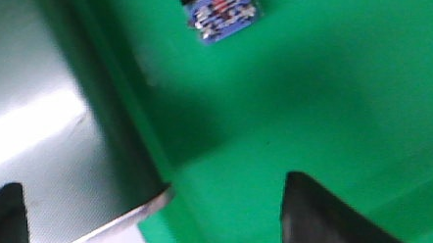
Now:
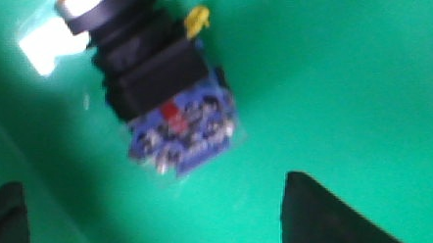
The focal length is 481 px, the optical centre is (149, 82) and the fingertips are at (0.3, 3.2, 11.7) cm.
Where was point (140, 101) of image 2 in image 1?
out of view
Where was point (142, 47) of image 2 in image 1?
out of view
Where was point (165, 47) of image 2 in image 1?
out of view
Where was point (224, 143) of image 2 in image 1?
[249, 21]
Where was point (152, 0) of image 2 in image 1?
out of view
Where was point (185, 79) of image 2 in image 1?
out of view
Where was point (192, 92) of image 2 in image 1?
out of view
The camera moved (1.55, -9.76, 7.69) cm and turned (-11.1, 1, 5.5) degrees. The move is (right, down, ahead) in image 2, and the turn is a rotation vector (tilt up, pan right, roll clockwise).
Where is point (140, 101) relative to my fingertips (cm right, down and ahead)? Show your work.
Match in image 1: out of view, so can't triangulate
Estimated depth ≈ 14.3 cm
Right of the camera = (x - centre x) × depth / focal length = (140 - 149) × 14.3 / 481 = -0.3 cm
Down from the camera = (y - centre y) × depth / focal length = (101 - 82) × 14.3 / 481 = 0.6 cm
Offset = (right, down, depth) - fingertips = (-0.3, 0.6, 14.3) - (0.3, 3.2, 11.7) = (-0.6, -2.6, 2.6) cm
Is that point where the fingertips would close? no
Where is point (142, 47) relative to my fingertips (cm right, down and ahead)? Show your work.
Match in image 1: out of view, so can't triangulate
Estimated depth ≈ 14.1 cm
Right of the camera = (x - centre x) × depth / focal length = (142 - 149) × 14.1 / 481 = -0.2 cm
Down from the camera = (y - centre y) × depth / focal length = (47 - 82) × 14.1 / 481 = -1.0 cm
Offset = (right, down, depth) - fingertips = (-0.2, -1.0, 14.1) - (0.3, 3.2, 11.7) = (-0.5, -4.2, 2.4) cm
Is that point where the fingertips would close? no
